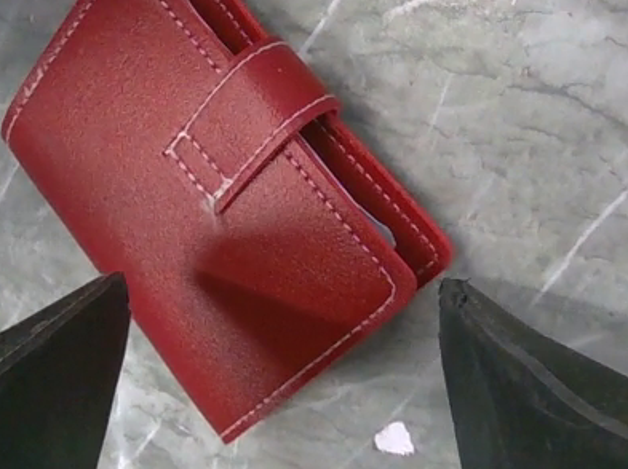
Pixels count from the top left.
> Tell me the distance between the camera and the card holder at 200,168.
about 15.5 centimetres
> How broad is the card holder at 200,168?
about 10.3 centimetres
